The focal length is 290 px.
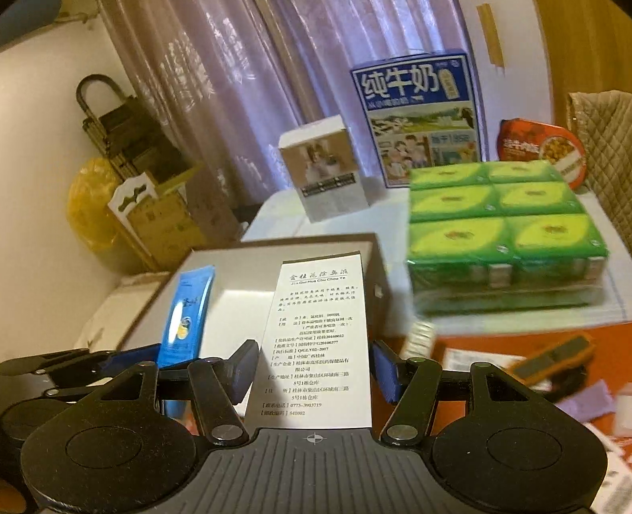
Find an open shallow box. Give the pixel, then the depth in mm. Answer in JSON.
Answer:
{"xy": [239, 302], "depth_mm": 535}

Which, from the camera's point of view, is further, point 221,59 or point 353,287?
point 221,59

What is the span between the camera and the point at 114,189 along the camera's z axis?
4.156ft

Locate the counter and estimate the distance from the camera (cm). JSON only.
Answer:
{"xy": [275, 214], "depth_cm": 74.4}

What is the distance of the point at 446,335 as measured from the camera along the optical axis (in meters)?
0.349

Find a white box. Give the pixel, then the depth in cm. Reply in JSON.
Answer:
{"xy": [323, 174], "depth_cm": 57.6}

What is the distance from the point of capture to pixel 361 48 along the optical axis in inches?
45.21

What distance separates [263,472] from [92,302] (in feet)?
5.970

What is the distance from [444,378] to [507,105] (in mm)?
1069

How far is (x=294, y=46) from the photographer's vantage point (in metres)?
1.171

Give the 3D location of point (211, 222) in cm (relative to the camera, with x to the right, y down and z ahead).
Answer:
(-46.4, -15.8, 127.2)

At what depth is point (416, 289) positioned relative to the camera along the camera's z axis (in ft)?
1.142

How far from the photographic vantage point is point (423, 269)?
329mm

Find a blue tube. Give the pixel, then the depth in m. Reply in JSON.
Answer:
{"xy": [188, 314], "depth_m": 0.214}

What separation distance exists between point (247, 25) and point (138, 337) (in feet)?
4.928

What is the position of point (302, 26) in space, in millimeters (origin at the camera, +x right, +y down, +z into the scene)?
(-62, -1095, 1105)

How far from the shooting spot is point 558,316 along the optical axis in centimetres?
29.1

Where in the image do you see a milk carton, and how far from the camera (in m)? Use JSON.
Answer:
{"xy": [419, 118], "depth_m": 0.512}

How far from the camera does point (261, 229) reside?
2.334ft

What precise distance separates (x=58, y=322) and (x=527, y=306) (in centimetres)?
185.4

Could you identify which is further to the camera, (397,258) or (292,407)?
(397,258)

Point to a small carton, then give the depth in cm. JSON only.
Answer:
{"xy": [320, 342], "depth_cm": 13.1}

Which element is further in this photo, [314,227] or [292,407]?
[314,227]
